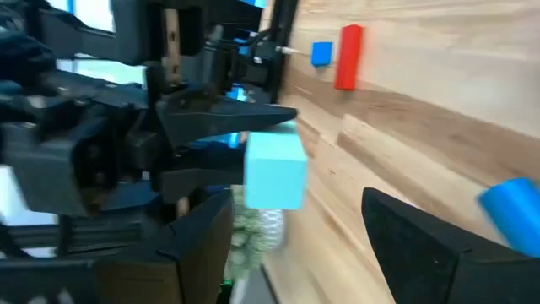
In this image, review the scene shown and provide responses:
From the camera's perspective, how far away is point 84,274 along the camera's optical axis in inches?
1.41

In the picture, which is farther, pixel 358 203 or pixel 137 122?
pixel 358 203

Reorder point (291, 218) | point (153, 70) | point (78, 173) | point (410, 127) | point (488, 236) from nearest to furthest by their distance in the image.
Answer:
point (78, 173) → point (153, 70) → point (488, 236) → point (410, 127) → point (291, 218)

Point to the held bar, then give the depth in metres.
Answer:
(274, 169), 0.140 metres

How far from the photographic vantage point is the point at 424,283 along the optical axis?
68mm

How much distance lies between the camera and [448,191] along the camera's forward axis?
0.224 meters

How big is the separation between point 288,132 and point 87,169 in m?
0.125

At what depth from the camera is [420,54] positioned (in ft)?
0.843

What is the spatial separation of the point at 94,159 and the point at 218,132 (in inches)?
2.99

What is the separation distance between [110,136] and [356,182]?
10.19 inches

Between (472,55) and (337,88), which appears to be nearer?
(472,55)

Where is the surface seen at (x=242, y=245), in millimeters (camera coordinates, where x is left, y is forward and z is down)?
(51, 423, 142)

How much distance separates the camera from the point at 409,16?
271 mm

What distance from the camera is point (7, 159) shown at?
143 mm

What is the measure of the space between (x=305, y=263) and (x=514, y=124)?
1.059 ft

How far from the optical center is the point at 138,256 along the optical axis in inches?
2.30

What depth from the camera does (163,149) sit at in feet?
0.646

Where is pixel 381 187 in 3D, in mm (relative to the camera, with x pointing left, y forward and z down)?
(-113, 291, 37)
